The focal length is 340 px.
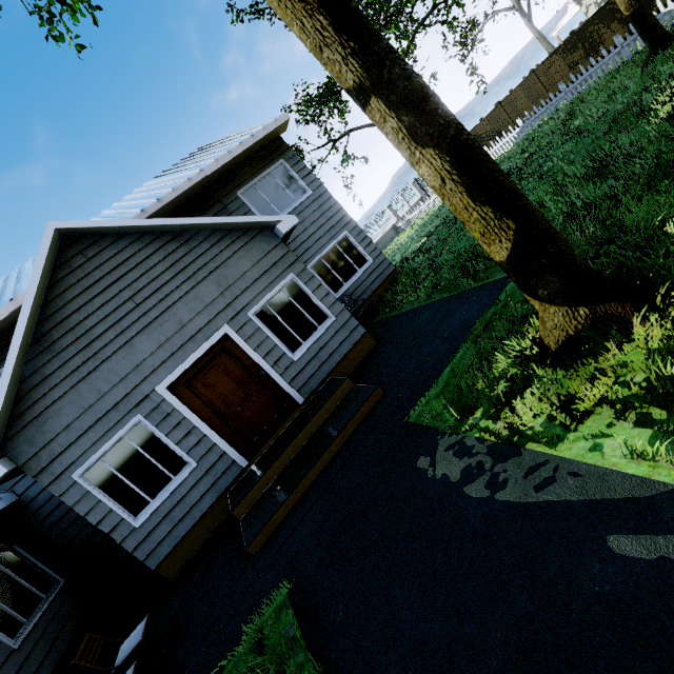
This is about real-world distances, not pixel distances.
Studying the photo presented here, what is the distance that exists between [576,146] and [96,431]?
12077 mm

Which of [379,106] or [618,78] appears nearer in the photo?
[379,106]

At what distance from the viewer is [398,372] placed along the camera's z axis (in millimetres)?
5777

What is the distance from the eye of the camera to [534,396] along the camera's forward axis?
312 cm

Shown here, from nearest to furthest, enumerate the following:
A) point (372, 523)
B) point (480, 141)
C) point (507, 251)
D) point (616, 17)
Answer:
1. point (507, 251)
2. point (372, 523)
3. point (616, 17)
4. point (480, 141)

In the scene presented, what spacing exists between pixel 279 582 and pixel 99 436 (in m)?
4.13

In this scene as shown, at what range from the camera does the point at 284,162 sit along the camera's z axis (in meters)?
10.8

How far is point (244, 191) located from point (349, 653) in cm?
1073

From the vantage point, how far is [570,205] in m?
5.33

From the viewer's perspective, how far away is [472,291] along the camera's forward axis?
6137mm

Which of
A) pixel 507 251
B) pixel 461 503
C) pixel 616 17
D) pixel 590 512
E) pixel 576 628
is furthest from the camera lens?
pixel 616 17

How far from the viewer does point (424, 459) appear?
3.54 meters

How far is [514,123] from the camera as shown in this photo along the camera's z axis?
26.2 meters

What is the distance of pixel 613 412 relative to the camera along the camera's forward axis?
2473mm

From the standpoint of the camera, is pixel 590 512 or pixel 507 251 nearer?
pixel 590 512

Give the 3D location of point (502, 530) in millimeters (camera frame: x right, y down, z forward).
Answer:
(1170, 1363, 2377)

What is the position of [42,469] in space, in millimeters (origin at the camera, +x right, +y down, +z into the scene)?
(-4780, 2146, 5473)

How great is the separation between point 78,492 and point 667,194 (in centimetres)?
918

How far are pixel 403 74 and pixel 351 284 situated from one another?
8.48m

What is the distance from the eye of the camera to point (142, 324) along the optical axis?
20.4ft

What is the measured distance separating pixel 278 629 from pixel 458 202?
169 inches

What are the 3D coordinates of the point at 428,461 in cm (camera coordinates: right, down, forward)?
(94, 129, 348)
